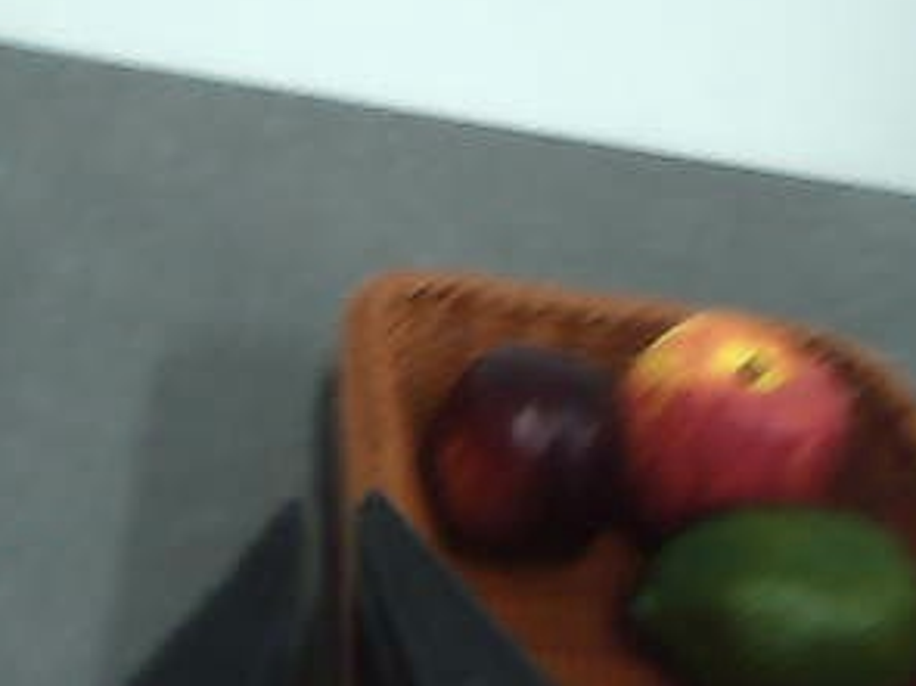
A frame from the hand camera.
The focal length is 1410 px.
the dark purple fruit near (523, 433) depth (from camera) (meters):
0.419
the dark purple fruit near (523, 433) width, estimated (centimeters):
5.8
